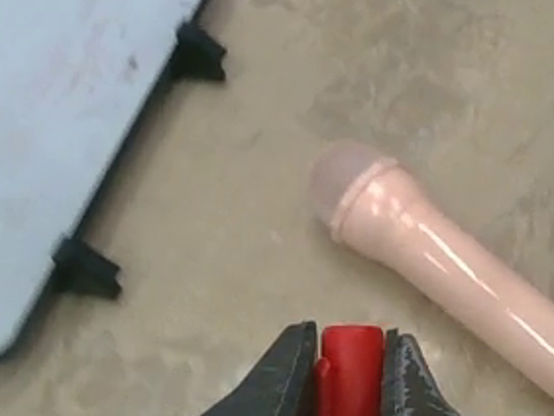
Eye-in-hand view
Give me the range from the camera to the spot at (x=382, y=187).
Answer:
About 13.8 inches.
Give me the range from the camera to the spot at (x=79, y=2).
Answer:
About 17.1 inches.
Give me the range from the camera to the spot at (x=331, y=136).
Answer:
About 17.0 inches.
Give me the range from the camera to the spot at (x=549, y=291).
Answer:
About 14.0 inches.
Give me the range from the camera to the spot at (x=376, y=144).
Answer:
About 16.7 inches.
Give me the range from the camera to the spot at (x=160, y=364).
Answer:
About 14.4 inches.
